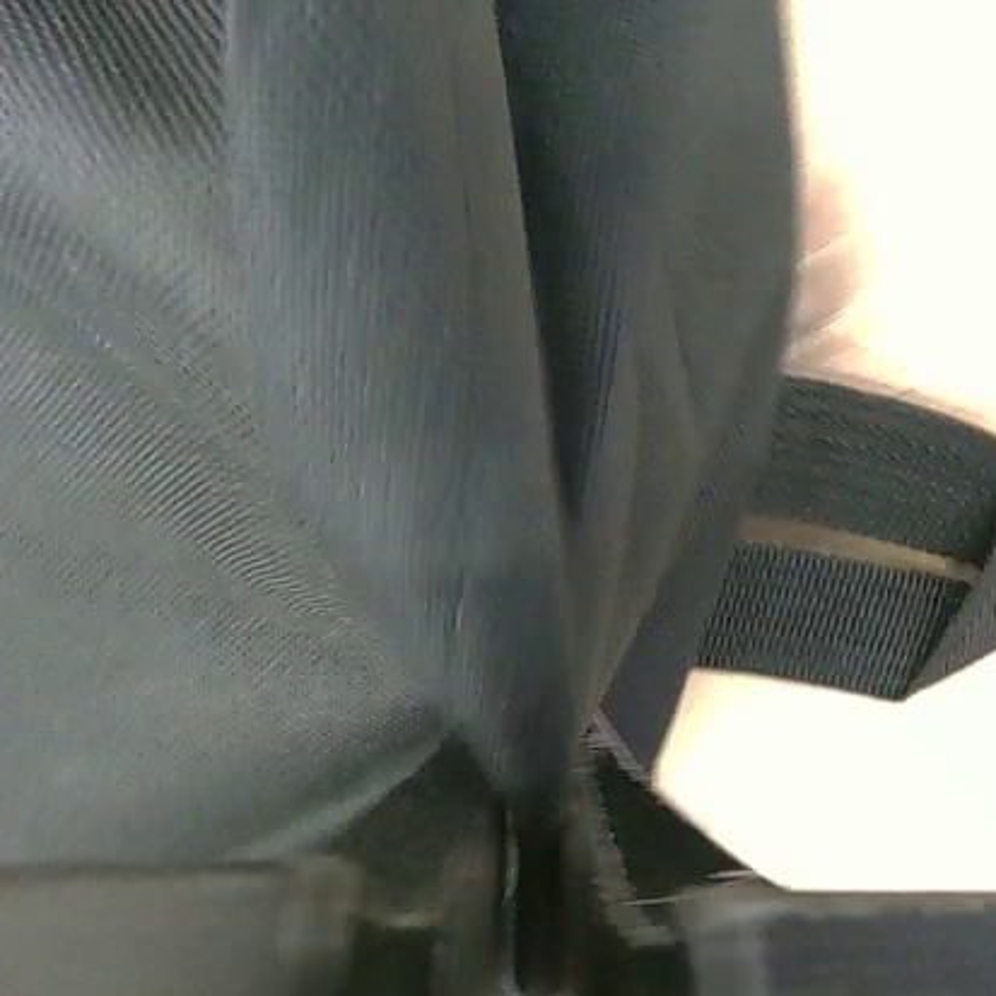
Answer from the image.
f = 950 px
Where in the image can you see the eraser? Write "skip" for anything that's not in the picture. skip
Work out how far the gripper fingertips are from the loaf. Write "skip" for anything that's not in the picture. skip
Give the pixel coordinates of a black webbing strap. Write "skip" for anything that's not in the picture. column 883, row 567
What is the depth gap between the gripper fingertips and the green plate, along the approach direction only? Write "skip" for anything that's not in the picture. skip
